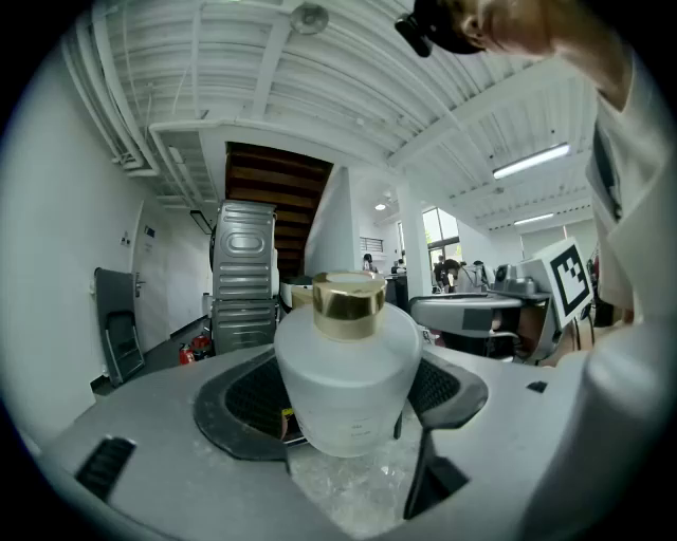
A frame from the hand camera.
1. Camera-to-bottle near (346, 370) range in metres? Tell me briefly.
It's about 0.05m away.
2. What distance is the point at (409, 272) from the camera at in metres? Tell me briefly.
The point at (409, 272) sits about 1.93m away.
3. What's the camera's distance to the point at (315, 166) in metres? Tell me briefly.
Close to 1.75m.
